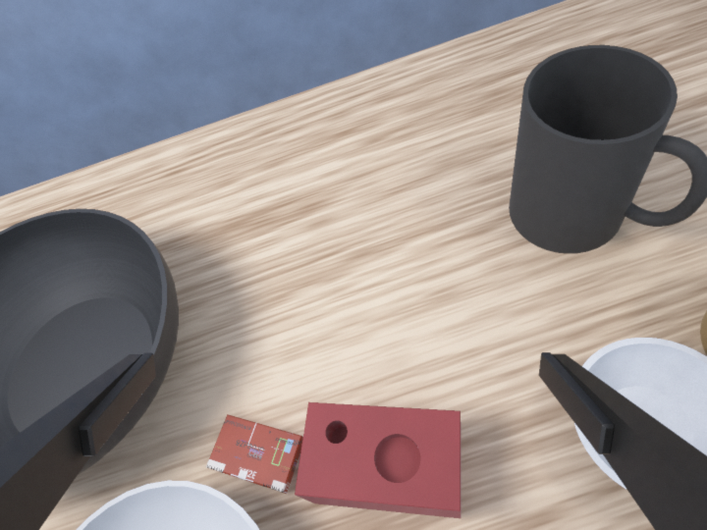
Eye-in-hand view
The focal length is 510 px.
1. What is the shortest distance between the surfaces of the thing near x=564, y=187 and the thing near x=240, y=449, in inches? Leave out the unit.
8.5
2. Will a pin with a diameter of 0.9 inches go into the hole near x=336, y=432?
No
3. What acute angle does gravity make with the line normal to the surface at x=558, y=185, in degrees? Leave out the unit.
90
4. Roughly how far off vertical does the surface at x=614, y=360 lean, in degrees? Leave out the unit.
29
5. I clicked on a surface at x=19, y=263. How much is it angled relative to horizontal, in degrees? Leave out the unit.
63
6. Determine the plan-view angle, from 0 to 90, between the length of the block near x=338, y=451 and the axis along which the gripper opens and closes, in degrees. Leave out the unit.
6
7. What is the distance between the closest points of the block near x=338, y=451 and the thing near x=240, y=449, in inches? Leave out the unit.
0.5
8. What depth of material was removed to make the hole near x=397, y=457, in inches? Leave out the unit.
0.3
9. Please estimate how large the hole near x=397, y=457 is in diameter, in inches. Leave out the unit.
1.0
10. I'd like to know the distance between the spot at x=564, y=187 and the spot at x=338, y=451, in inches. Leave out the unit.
8.3
